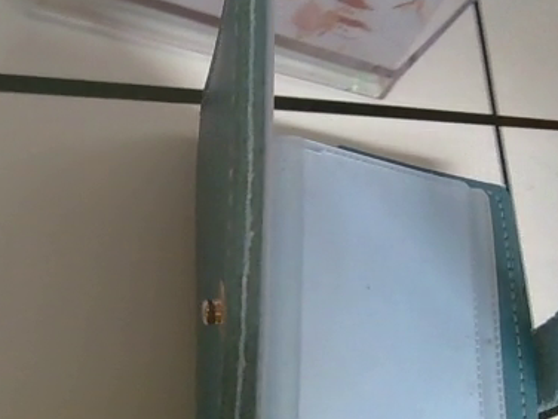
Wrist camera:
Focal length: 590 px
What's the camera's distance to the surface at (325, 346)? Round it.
roughly 0.13m

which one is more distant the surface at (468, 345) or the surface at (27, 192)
the surface at (468, 345)

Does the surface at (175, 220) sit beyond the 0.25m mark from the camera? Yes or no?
no

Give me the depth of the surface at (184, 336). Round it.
roughly 0.13m

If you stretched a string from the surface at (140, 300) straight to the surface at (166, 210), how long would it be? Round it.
roughly 0.02m

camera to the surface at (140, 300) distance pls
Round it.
roughly 0.12m

